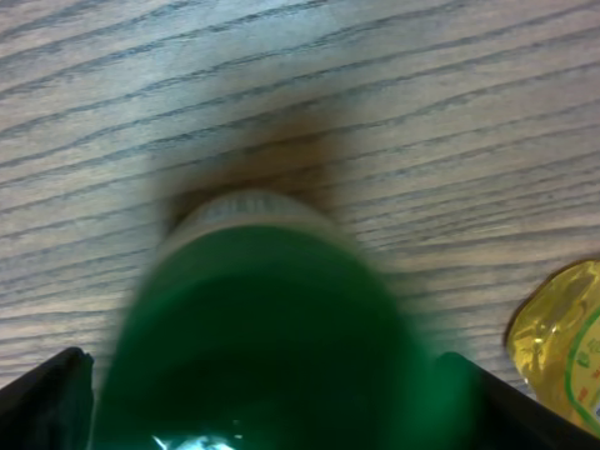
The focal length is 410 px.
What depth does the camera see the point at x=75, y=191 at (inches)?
Roughly 5 in.
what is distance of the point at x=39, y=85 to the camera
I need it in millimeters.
It's roughly 125 mm from the lens.
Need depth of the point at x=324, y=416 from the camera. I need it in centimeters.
8 cm from the camera.
